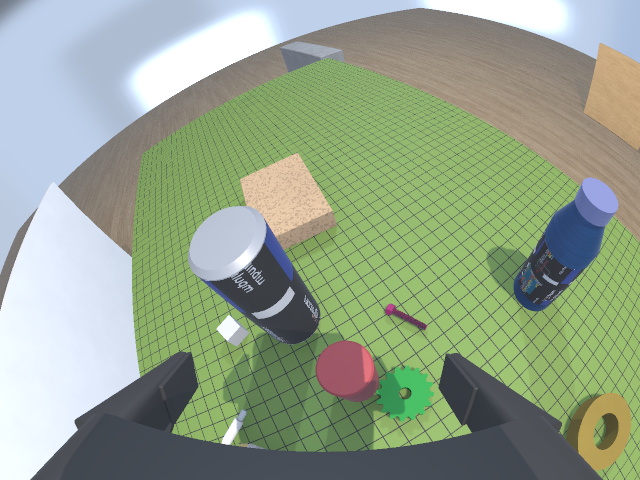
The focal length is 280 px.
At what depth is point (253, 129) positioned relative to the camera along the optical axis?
1.664 ft

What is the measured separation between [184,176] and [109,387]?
1.629 feet

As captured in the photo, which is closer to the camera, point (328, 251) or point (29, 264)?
point (328, 251)

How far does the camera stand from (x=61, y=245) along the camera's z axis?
48.9 centimetres

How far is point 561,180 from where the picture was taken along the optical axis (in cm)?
26.4

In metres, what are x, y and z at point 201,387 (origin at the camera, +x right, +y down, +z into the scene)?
(-0.118, 0.147, 0.232)

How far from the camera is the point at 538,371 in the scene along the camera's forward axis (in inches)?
6.49

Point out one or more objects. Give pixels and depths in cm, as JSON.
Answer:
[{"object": "block", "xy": [232, 330], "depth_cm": 24.2}, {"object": "cylinder", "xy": [347, 371], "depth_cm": 15.2}, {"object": "plug", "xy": [234, 428], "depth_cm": 19.5}, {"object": "can", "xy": [253, 273], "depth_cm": 14.7}, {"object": "box", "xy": [288, 200], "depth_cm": 31.6}, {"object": "bottle", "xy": [566, 246], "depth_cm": 13.2}]

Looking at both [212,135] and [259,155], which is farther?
[212,135]

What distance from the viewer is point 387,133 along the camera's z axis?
39.4 centimetres

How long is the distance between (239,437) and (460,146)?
0.434 metres

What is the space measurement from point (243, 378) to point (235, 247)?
0.155 metres

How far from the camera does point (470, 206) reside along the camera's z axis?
280mm

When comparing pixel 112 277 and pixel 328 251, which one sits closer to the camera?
pixel 328 251

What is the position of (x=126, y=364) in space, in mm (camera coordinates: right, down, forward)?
(-488, 314, 532)

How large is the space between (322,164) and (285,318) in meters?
0.252

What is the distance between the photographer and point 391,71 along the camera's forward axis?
194.8cm

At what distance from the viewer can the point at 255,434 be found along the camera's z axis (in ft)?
0.644
